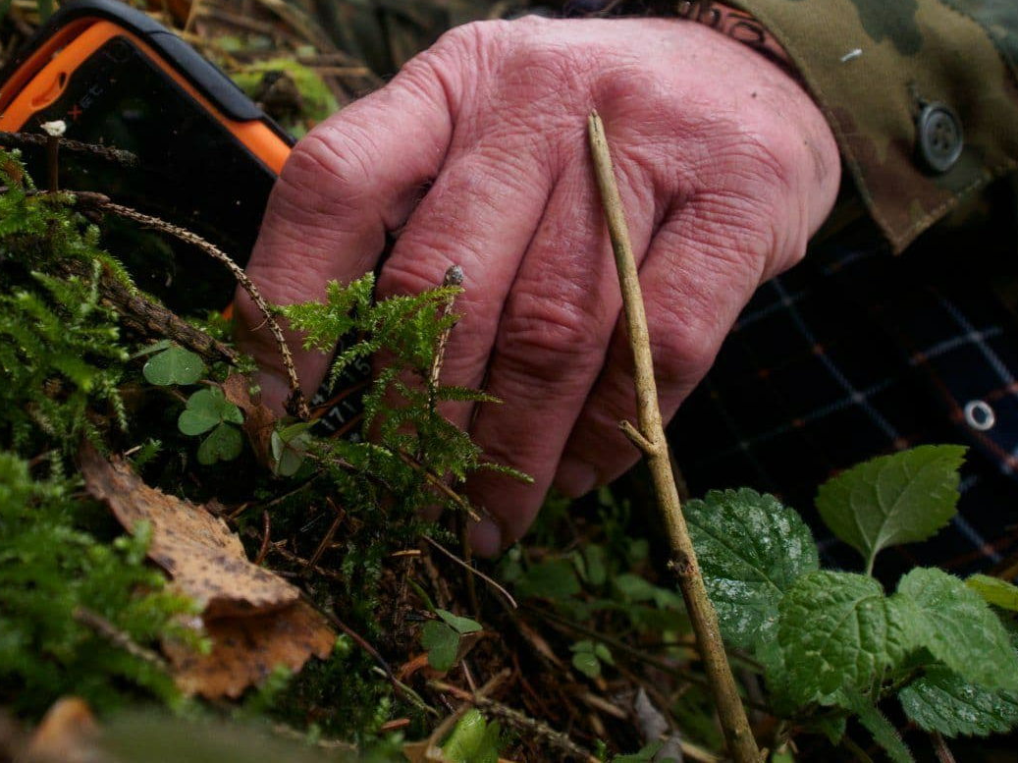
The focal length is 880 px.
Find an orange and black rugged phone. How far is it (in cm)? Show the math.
Pixel: (153, 125)
Endpoints: (50, 20), (246, 258)
Apparent size = √((246 − 50)² + (258 − 20)²) = 308 px
True size ≈ 8.9 cm
Distance = focal length × true size ÷ apparent size = 880 × 8.9 ÷ 308 = 25.4 cm
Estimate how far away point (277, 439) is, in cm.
20.0
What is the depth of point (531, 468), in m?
0.260
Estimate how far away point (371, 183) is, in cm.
25.2
